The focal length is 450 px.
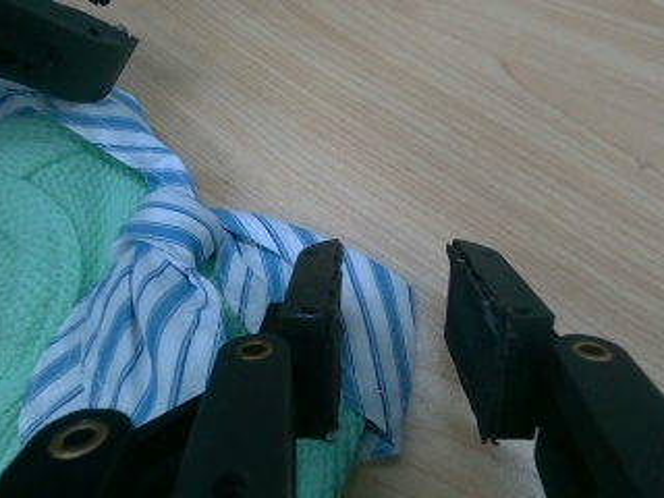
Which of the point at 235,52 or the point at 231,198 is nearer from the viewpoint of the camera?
the point at 231,198

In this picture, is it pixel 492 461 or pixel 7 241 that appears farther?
pixel 7 241

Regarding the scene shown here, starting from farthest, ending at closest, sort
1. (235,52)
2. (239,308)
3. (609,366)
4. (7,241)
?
1. (235,52)
2. (7,241)
3. (239,308)
4. (609,366)

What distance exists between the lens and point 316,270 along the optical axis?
0.283 feet

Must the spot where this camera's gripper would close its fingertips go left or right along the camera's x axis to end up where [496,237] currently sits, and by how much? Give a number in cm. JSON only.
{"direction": "right", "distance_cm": 3.4}

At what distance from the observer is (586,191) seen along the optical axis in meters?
0.132

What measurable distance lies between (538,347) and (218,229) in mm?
88

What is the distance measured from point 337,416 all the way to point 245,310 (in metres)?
0.032

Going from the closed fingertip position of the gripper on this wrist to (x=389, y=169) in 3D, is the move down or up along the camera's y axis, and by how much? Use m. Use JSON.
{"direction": "up", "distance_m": 0.032}

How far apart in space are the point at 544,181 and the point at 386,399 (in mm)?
82

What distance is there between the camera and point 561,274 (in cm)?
12.4

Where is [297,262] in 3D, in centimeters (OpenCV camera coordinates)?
(-0.7, 0.3, 9.0)

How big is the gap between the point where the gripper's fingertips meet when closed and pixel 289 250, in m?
0.026

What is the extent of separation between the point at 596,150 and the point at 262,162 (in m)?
0.107

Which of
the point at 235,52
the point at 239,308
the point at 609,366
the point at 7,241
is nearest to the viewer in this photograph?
the point at 609,366

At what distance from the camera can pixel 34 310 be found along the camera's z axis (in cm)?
12.4

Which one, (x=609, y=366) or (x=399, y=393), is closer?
(x=609, y=366)

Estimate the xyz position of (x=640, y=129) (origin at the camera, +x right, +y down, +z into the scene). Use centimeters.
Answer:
(9.8, -3.8, 13.8)

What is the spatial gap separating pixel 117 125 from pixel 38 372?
0.072m

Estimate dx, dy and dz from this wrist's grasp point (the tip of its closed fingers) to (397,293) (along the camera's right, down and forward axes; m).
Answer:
(0.001, 0.004, -0.004)

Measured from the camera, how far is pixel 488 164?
140 mm

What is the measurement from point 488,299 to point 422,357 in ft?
0.153

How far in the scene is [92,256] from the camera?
13.0cm

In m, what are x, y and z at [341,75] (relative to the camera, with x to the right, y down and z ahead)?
(0.004, -0.062, 0.162)

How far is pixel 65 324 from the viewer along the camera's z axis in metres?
0.119

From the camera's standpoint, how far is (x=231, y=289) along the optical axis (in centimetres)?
10.6

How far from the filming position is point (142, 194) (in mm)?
136
